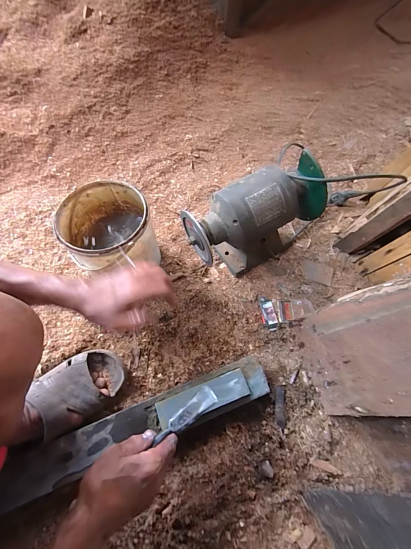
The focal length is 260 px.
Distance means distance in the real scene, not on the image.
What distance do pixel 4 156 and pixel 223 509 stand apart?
984mm

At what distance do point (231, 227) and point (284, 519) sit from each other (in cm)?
51.8

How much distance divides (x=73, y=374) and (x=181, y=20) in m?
1.052

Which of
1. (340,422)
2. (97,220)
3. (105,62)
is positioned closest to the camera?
(340,422)

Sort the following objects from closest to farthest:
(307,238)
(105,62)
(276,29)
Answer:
(307,238) < (105,62) < (276,29)

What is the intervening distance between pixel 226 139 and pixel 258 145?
10.1cm

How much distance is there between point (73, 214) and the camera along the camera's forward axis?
1.785 feet

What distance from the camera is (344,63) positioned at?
3.184ft

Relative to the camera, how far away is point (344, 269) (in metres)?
0.628

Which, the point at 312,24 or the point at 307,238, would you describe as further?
the point at 312,24

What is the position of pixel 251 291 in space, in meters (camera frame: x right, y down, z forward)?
(0.106, 0.039, 0.599)

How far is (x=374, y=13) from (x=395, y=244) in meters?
1.329

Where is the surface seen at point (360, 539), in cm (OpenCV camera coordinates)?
(22.4, 38.2, 37.3)

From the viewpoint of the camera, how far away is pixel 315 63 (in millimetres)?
973

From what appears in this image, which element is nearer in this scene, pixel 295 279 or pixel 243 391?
pixel 243 391

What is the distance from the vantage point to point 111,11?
2.474 ft

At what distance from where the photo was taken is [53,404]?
478 millimetres

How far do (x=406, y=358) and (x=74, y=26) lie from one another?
1168mm

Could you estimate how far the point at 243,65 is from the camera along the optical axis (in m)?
0.921

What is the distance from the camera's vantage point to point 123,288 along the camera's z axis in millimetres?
381

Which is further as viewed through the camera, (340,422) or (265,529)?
(340,422)

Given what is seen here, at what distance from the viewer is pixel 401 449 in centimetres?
43.8

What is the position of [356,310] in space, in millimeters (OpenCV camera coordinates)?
(254, 60, 434)
